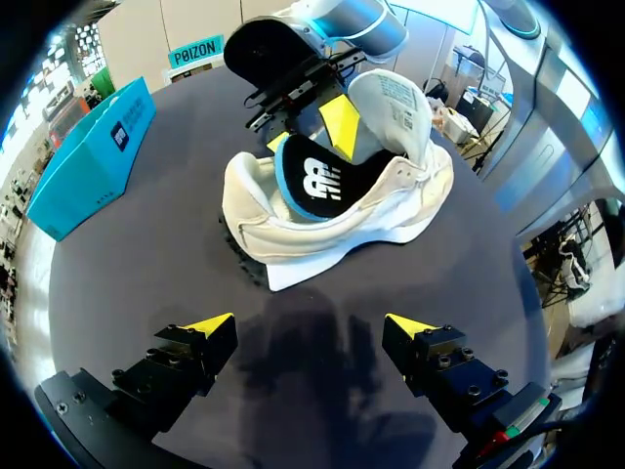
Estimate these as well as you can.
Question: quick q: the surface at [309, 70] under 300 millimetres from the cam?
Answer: yep

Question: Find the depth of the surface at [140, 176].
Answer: 270 millimetres

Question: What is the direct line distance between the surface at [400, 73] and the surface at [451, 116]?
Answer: 843 millimetres

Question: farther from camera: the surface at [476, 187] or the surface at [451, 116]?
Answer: the surface at [451, 116]

